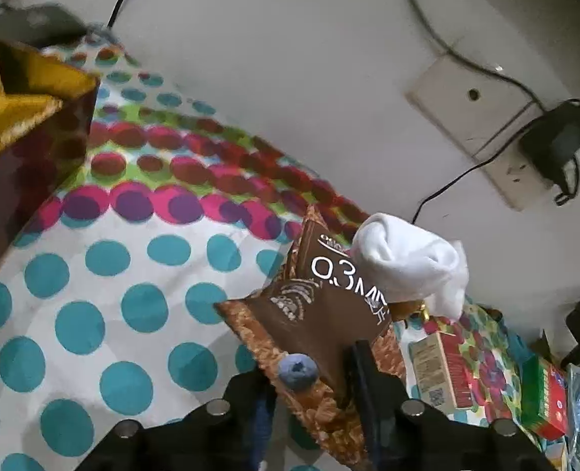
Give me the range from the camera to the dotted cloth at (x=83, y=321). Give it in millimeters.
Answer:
around 115 millimeters
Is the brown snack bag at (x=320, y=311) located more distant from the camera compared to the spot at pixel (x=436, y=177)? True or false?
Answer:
false
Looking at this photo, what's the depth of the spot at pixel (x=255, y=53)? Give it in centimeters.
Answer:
around 24.6 centimeters
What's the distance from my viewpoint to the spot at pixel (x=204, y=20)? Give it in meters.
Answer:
around 0.234 meters
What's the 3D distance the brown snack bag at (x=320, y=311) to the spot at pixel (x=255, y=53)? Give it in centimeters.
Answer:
around 23.9 centimeters
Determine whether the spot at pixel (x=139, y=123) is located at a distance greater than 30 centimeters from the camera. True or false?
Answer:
false
